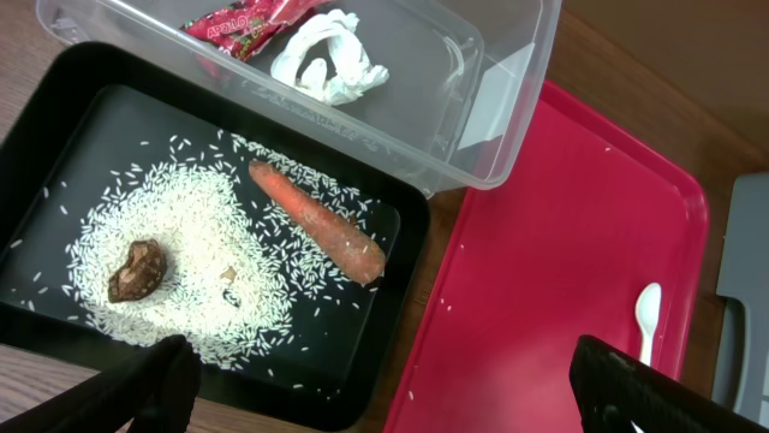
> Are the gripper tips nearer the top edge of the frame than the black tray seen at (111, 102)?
no
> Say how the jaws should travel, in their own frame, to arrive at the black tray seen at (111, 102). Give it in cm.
left by 19.8 / up by 2.4 / forward by 21.6
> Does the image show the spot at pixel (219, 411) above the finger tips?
no
